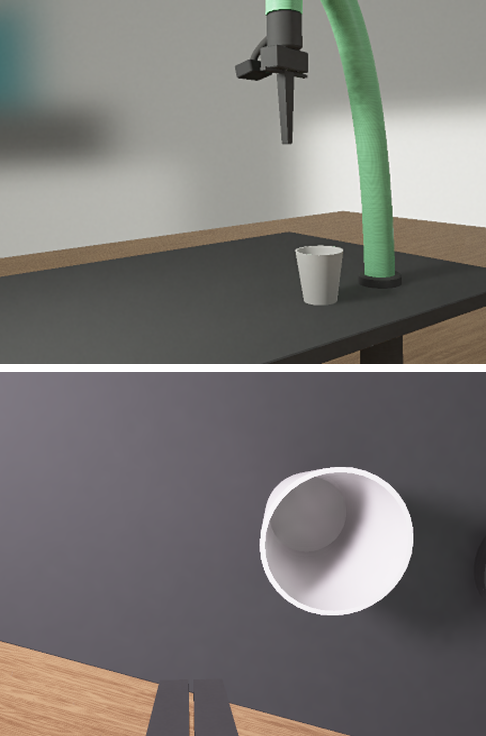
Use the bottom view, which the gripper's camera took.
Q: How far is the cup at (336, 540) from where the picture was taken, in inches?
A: Around 17.2 in
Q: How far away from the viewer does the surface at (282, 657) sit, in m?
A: Around 0.465 m
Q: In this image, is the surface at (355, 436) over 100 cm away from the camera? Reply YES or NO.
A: NO
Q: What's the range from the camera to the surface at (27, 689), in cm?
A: Around 116.3 cm
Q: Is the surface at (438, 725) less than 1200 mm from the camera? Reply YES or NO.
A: YES
